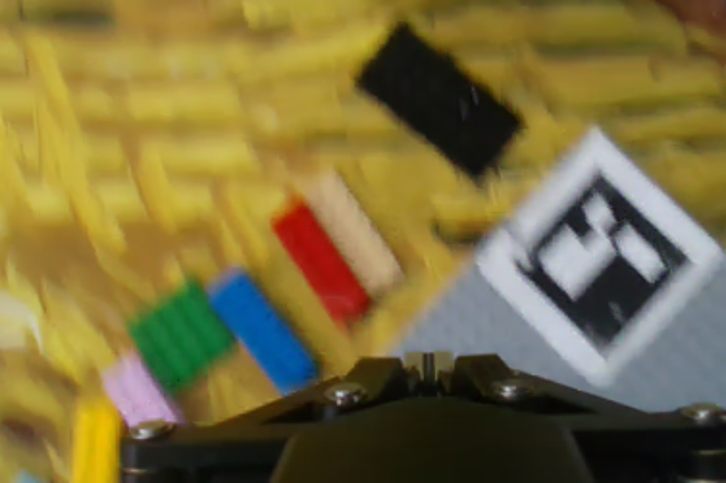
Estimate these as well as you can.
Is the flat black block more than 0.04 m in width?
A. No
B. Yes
A.
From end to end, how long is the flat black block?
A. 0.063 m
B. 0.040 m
A.
